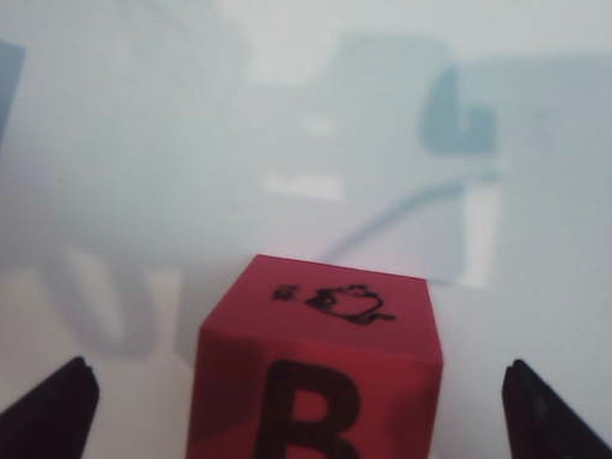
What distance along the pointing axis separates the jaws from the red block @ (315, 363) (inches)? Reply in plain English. 0.3 in ahead.
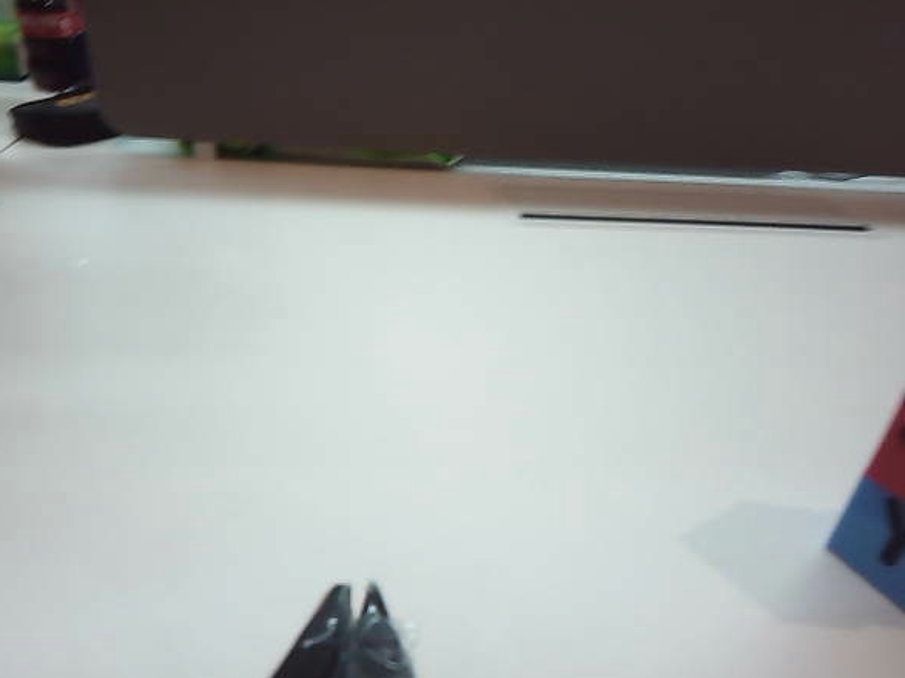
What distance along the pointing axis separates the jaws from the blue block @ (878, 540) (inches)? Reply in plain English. 6.3 in ahead.
